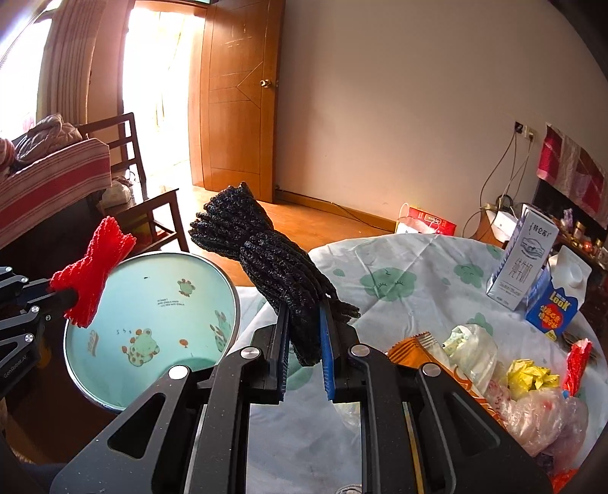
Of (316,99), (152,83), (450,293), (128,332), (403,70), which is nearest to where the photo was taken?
(450,293)

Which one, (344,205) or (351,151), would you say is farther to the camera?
(344,205)

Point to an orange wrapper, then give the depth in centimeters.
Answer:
(414,350), 13.0 centimeters

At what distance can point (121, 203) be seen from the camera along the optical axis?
2.657 ft

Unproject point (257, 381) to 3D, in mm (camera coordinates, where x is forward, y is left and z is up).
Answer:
(68, 14, -44)

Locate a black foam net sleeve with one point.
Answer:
(262, 255)

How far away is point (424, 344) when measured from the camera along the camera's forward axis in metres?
0.142

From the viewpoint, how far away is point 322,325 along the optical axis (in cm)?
10.0

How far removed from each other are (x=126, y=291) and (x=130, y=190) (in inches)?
40.01

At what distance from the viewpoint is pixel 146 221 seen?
122.0 cm

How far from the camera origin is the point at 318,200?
1.829 m

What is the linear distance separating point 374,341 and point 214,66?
221.4 centimetres

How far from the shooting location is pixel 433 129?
1.190m

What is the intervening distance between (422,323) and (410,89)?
1.546 meters

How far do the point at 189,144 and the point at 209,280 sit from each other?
7.423 feet

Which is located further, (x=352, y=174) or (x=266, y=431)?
(x=352, y=174)

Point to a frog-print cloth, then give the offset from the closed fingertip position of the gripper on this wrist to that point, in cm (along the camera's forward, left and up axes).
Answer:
(399,281), offset (12.0, -11.1, -0.1)

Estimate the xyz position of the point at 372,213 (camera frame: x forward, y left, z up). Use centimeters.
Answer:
(168.9, -54.2, 26.9)

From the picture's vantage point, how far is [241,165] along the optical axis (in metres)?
1.855

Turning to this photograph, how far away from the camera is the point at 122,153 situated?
1254 millimetres
